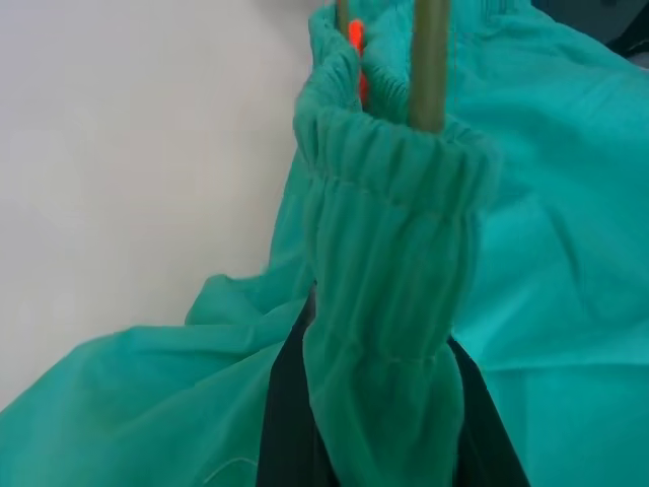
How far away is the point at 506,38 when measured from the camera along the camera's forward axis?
0.553 ft

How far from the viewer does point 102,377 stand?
11.9 centimetres

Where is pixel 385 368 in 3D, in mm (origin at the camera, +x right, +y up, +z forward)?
(9, -19, 59)

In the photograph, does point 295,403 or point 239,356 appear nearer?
point 295,403

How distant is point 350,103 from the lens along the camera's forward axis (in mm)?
72

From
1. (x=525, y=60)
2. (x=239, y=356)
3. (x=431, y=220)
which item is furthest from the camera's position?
(x=525, y=60)

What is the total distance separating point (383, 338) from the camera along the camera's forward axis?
59mm

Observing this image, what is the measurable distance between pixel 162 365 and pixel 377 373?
85 mm

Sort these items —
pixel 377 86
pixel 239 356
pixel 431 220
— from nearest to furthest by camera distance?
pixel 431 220, pixel 377 86, pixel 239 356

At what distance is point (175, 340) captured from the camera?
12.3 cm

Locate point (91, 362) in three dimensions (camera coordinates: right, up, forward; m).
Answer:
(-0.073, -0.037, 0.122)

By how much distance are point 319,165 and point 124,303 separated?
0.489ft

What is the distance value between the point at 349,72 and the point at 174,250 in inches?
5.32

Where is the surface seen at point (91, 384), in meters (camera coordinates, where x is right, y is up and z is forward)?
(-0.070, -0.042, 0.118)

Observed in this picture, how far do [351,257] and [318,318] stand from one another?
0.013 meters

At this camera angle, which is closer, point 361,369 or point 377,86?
point 361,369

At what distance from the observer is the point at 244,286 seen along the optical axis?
5.78 inches

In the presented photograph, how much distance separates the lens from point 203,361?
0.389ft

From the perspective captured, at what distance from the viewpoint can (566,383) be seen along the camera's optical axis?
0.372 feet

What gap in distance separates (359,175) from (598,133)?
125 millimetres

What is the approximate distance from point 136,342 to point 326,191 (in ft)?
0.316

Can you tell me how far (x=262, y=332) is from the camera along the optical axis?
0.391 feet

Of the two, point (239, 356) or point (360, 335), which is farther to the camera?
point (239, 356)
